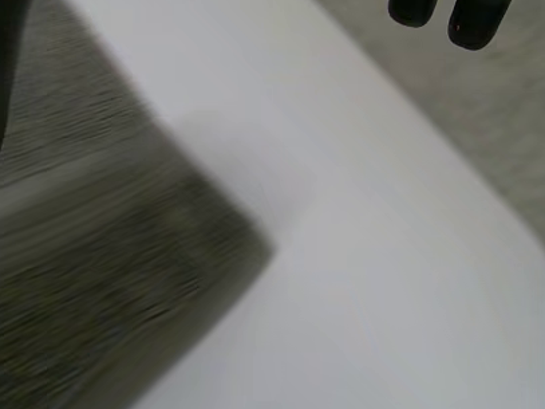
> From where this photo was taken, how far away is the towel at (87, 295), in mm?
231 millimetres.
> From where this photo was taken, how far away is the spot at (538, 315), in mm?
541 millimetres.
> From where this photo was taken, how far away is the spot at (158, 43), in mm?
368 millimetres.
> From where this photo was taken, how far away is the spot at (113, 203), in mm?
266 millimetres.
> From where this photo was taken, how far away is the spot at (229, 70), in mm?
410 millimetres.
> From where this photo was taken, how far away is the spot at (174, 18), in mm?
402 millimetres.
